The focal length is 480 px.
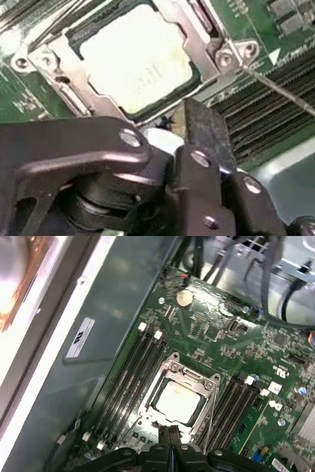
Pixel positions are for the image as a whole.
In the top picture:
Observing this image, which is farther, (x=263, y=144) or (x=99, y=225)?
(x=263, y=144)

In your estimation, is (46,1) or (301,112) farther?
(301,112)

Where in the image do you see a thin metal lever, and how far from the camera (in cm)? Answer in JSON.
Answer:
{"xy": [297, 98], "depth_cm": 24.3}

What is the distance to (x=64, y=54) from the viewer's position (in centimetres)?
22.0

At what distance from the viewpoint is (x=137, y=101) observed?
9.15 inches

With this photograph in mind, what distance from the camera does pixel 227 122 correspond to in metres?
0.25

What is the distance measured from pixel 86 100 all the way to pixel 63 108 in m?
0.01

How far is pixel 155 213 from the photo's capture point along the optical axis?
11.1 cm

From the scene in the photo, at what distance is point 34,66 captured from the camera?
228 mm

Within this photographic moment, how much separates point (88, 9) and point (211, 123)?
0.09 m

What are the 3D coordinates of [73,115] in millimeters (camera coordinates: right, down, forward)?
(-43, -1, 242)

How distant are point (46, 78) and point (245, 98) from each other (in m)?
0.10

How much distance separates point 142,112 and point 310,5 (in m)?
0.09

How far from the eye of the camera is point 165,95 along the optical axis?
0.23 m

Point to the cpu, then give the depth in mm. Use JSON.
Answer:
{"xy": [132, 55], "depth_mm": 221}

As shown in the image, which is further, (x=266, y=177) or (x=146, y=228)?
(x=266, y=177)

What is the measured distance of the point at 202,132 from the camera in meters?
0.14

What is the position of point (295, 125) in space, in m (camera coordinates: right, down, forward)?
(0.073, 0.004, 0.251)

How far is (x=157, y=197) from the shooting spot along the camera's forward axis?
111mm
